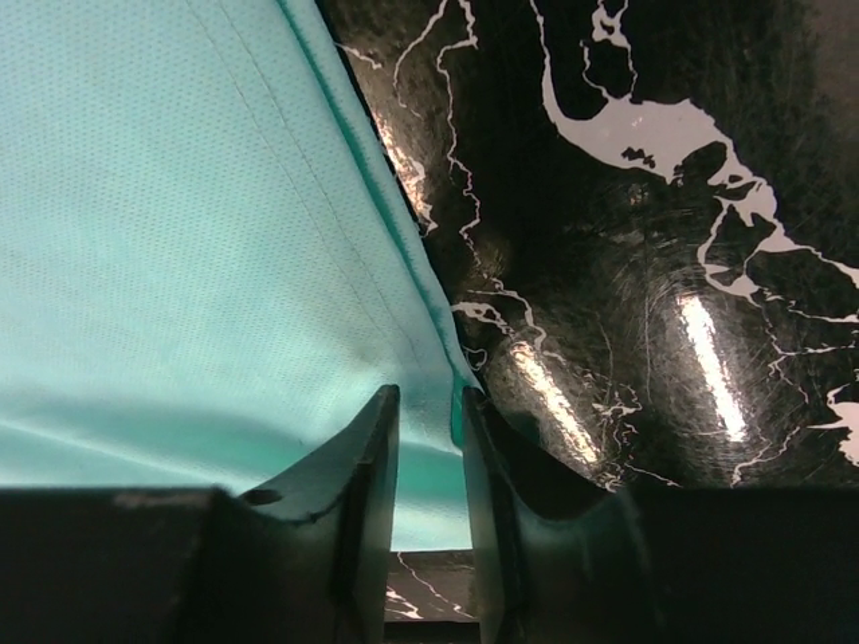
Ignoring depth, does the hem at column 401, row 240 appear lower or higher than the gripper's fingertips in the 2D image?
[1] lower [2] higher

[2] higher

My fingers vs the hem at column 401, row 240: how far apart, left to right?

6mm left

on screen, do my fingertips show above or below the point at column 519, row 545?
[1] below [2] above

[2] above

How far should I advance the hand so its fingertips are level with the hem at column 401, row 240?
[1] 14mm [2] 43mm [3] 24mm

[1] 14mm

